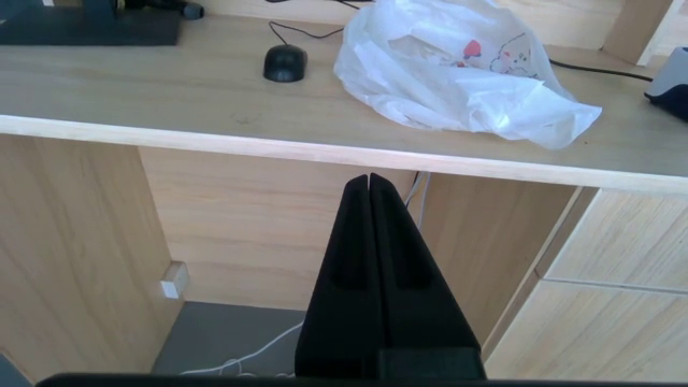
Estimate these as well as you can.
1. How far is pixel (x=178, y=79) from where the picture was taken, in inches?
Approximately 16.4in.
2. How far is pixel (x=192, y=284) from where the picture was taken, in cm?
Approximately 116.8cm.
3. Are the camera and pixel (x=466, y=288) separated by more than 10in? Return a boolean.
True
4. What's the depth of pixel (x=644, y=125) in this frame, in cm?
Approximately 38.7cm.
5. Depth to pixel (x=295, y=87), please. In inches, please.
Approximately 16.3in.
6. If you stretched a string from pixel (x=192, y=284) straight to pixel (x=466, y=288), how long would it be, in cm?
Approximately 89.8cm.
